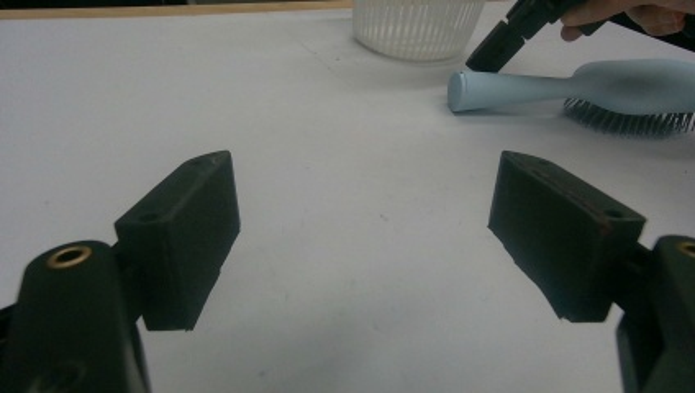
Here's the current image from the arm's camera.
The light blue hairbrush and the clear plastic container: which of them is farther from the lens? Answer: The clear plastic container.
